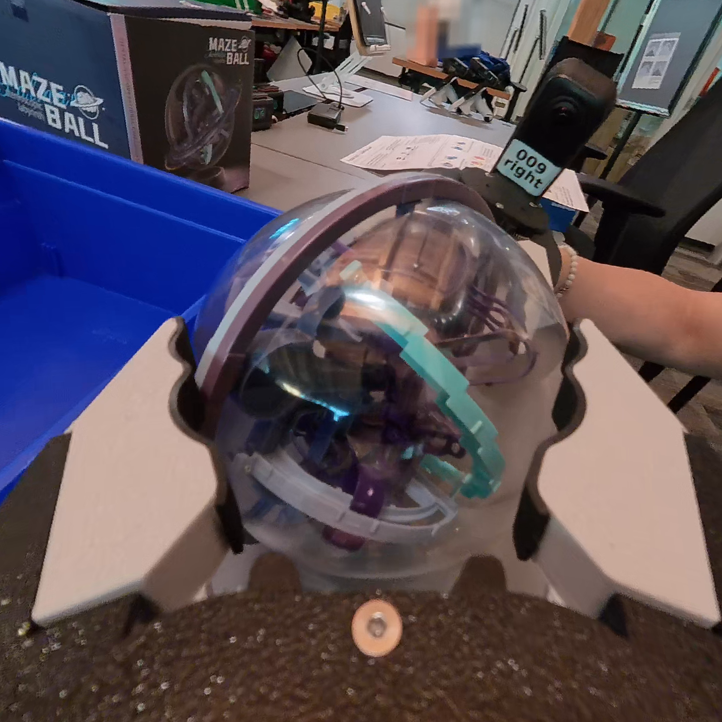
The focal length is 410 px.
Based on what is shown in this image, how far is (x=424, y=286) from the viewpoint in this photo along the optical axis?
0.121 metres

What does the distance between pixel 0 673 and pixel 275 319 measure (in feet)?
0.269

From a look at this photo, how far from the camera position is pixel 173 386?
9.7 centimetres

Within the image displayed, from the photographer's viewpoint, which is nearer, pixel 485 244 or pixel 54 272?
pixel 485 244

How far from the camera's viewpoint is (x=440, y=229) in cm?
13.0

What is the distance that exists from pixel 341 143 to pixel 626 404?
0.830 m

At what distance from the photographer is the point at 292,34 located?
355.1cm

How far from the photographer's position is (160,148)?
0.378m

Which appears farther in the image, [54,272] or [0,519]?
[54,272]

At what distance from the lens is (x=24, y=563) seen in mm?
64

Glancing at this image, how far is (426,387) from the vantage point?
0.376 ft

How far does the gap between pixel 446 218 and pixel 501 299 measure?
0.108ft

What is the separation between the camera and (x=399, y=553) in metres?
0.127

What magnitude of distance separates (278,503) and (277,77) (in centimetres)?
451.4

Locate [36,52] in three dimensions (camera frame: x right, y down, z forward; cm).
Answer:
(-26.3, -25.4, 33.8)

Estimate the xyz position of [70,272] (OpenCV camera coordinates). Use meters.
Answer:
(-0.216, -0.068, 0.315)

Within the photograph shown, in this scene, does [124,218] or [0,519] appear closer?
[0,519]
